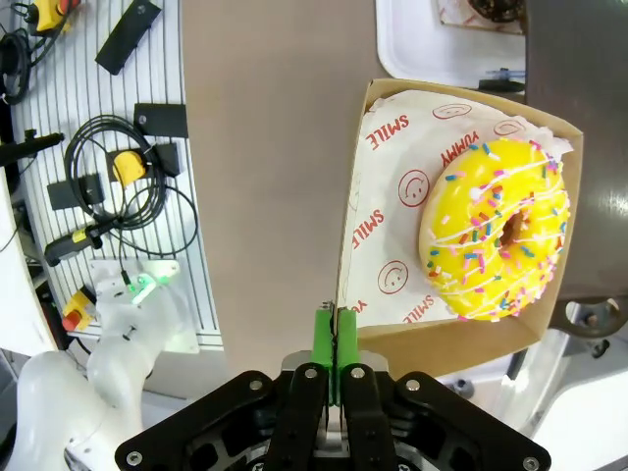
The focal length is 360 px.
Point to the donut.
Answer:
(496,231)

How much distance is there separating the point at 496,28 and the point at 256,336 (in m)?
0.584

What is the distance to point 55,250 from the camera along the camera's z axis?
64.1 centimetres

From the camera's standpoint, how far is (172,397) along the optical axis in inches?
74.96

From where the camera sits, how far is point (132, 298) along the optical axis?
0.631 metres

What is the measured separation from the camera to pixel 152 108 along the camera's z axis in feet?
1.829

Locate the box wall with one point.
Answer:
[432, 343]

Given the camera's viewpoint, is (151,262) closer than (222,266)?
No

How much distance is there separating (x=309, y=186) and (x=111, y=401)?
1.540 ft

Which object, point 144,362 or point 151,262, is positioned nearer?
point 144,362

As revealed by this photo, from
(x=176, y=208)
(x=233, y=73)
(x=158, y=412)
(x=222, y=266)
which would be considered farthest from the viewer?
(x=158, y=412)

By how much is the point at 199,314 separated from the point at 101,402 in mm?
313

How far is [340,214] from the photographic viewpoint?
1.599ft

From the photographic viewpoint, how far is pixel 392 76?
393 mm

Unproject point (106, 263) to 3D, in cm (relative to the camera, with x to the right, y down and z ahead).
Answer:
(-46.8, 4.5, 68.9)

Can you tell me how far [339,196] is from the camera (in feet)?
1.566

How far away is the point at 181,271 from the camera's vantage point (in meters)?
0.695

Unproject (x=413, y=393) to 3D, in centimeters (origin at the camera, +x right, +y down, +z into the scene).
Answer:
(2.7, 4.3, 9.3)

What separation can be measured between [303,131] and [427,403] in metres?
0.405
